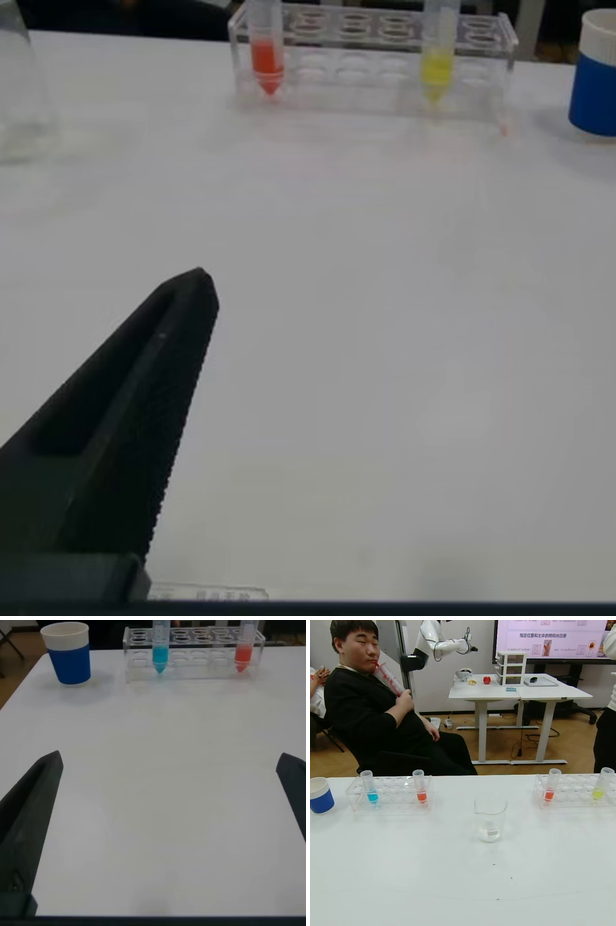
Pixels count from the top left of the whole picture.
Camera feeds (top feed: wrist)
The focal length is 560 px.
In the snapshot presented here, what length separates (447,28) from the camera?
440mm

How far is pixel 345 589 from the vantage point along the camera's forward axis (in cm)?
21.2

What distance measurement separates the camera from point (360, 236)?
370 millimetres

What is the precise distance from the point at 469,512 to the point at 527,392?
0.075 m

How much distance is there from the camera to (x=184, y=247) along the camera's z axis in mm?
369

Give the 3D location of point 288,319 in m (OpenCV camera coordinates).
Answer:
(-0.010, 0.006, 0.319)

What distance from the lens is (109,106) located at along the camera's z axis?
1.704 feet

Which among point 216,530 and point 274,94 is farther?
point 274,94

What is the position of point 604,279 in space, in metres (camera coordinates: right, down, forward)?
(0.188, -0.018, 0.330)

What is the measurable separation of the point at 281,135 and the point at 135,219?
15.0cm

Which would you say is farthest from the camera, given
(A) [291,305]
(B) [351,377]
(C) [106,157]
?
(C) [106,157]

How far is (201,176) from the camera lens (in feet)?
1.410

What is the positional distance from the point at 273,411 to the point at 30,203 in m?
0.253

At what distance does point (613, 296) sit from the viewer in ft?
1.044

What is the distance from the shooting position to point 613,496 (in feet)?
0.750

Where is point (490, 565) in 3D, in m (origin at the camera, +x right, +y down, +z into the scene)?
(0.073, 0.103, 0.213)

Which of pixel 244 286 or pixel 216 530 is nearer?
pixel 216 530

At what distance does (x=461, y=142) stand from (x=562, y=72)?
207 millimetres

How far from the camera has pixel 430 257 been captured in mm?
353

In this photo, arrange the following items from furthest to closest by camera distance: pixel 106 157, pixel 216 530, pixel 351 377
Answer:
pixel 106 157, pixel 351 377, pixel 216 530

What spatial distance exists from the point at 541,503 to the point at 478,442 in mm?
39

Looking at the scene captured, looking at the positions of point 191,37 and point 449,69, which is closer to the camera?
point 449,69

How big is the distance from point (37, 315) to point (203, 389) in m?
0.112
